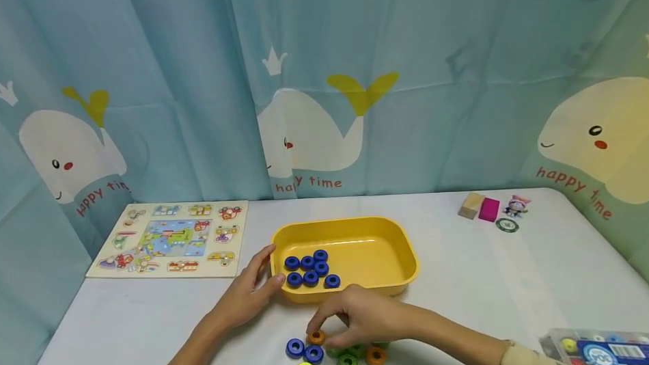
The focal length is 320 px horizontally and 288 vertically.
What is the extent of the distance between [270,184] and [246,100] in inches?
8.33

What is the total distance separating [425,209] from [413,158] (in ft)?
0.42

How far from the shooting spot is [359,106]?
606 mm

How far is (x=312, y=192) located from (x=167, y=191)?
0.34 m

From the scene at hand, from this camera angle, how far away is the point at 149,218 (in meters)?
0.70

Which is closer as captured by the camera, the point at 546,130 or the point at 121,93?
the point at 121,93

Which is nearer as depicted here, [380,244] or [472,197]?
[380,244]

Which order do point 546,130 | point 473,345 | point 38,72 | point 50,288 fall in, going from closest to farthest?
1. point 473,345
2. point 50,288
3. point 38,72
4. point 546,130

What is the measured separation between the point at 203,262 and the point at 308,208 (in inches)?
10.32

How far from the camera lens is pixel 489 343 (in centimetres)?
38.6

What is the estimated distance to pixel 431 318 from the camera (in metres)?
0.40

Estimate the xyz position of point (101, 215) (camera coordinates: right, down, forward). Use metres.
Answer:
(-0.550, 0.088, 0.736)

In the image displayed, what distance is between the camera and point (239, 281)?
496 mm

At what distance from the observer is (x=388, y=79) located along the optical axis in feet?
1.91

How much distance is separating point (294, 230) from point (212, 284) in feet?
0.62

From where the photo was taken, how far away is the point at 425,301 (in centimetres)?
54.4

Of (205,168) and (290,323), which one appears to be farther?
(205,168)

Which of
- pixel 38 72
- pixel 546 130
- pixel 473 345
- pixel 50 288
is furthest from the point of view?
pixel 546 130

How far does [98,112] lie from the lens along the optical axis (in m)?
0.58

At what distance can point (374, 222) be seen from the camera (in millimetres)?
616

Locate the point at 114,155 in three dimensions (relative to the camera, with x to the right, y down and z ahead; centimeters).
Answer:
(-45.3, -6.7, 65.6)

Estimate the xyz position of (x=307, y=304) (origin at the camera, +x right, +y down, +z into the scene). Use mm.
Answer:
(-28, 232, 545)

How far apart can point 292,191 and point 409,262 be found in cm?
30.7
